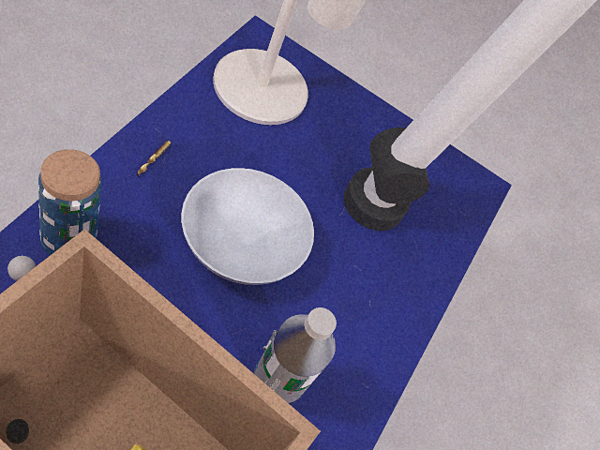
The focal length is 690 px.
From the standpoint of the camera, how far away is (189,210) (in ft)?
2.92

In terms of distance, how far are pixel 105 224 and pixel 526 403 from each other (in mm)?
1166

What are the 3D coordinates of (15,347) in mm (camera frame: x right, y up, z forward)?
(-287, -124, 700)

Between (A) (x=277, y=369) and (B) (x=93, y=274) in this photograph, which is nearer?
(B) (x=93, y=274)

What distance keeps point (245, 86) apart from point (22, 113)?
33.12 inches

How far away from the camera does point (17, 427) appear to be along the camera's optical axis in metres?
0.71

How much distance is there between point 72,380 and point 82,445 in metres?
0.07

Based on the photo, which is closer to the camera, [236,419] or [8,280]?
[236,419]

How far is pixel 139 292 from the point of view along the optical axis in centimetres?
66.3

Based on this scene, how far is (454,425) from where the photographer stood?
1.55 m

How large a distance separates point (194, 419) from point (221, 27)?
148.5cm

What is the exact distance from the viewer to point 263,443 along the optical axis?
2.304ft

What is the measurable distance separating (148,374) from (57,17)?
1393mm

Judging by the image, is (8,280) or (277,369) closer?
(277,369)

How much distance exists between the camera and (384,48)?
219.1cm

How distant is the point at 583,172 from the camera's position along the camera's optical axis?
2.15 meters

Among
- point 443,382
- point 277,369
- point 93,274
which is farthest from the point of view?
point 443,382

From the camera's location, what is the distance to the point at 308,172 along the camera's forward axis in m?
1.03

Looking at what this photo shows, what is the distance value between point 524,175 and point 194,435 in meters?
1.55

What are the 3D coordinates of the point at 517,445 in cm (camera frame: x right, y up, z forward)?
(49.4, -50.1, 157.2)

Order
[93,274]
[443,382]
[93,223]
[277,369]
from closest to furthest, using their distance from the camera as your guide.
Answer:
[93,274]
[277,369]
[93,223]
[443,382]

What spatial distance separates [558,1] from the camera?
0.70m

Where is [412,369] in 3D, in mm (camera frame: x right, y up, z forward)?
(145, -188, 899)
